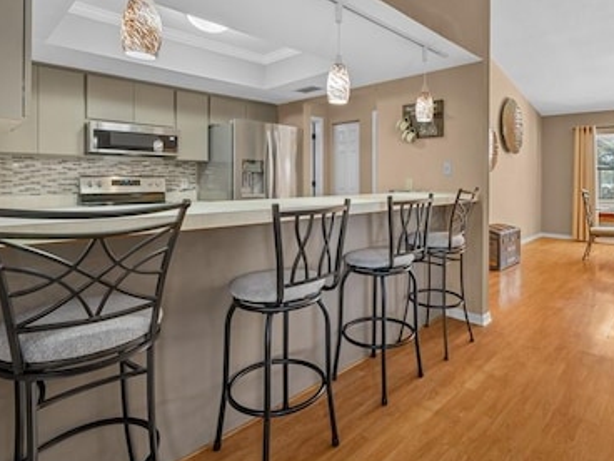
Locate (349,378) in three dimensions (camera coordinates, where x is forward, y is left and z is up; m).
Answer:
(2.34, -0.27, -0.83)

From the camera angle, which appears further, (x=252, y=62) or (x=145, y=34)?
(x=252, y=62)

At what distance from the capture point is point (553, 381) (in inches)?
81.9

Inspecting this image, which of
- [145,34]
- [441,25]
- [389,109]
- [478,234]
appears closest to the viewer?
[145,34]

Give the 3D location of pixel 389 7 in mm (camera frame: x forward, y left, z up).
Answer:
(2050, -473, 1258)

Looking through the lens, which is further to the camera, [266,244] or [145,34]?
[266,244]

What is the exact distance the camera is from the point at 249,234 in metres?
1.89

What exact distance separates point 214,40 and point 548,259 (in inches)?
196

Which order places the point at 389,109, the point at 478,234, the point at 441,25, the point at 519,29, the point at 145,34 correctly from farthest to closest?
the point at 519,29 > the point at 389,109 > the point at 478,234 > the point at 441,25 > the point at 145,34

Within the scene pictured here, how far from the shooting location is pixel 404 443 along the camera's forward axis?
1.74 m

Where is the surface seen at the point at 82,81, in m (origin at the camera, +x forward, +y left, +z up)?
(3.89, 2.01, 1.41)

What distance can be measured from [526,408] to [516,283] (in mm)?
2500

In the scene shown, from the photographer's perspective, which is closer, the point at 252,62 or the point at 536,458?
the point at 536,458

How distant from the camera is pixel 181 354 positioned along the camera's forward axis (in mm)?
1748

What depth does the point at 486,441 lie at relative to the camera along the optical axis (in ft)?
5.51

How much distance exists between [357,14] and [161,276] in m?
1.85

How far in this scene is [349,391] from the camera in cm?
219

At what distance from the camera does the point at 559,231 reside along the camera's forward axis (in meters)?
6.67

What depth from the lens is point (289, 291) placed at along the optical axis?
1562mm

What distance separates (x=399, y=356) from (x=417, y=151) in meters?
1.70

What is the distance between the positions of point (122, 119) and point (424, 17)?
10.3 feet

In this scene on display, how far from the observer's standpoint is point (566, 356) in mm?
2332

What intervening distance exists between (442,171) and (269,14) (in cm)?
177
